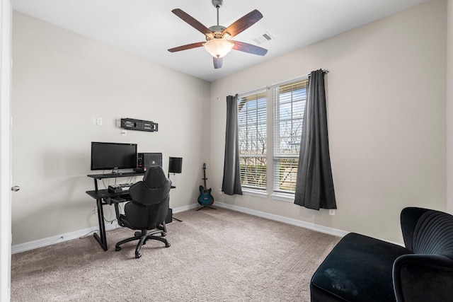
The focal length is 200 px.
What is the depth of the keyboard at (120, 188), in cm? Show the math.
Opposite edges: (107, 187), (133, 184)
True span ≈ 35.2 cm
Apparent span = √((133 - 107)² + (187 - 184)²) = 26 px
Distance from the camera = focal length × true span / apparent span = 200 × 35.2 / 26 = 270.8 cm
